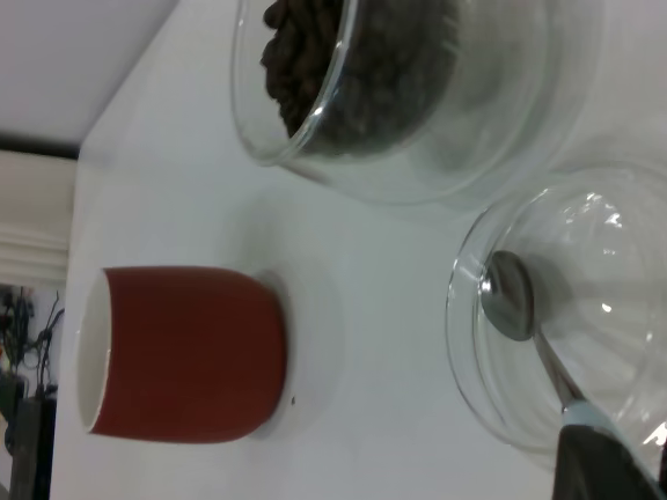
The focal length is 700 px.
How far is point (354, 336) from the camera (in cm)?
30.8
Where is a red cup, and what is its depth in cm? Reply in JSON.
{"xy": [181, 352], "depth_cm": 32.4}
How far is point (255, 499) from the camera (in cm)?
37.8
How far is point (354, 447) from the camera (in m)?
0.300
